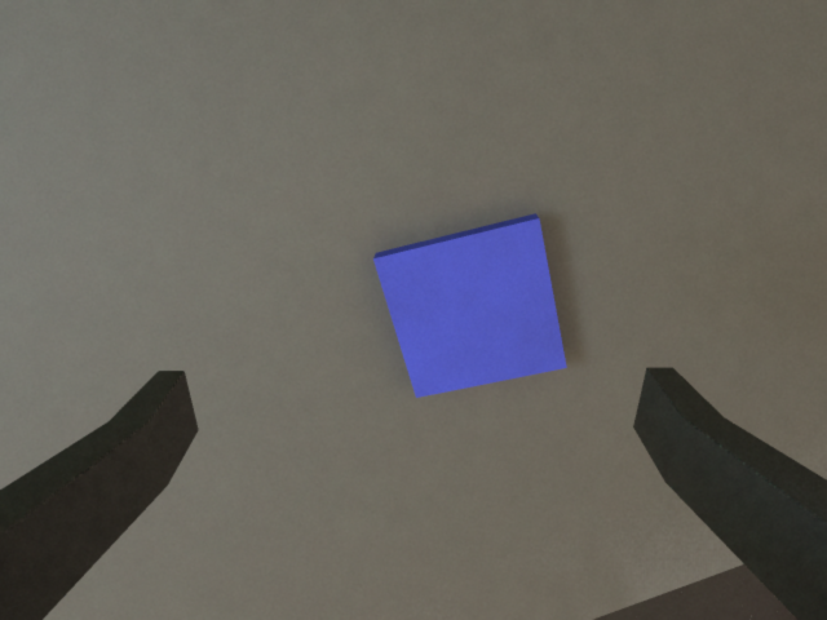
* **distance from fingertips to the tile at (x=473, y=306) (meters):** 0.12
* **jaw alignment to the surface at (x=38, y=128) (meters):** left 0.15; up 0.03
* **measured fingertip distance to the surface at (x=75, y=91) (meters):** 0.20
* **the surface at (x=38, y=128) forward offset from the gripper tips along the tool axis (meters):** 0.14
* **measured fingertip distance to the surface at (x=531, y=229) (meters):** 0.12
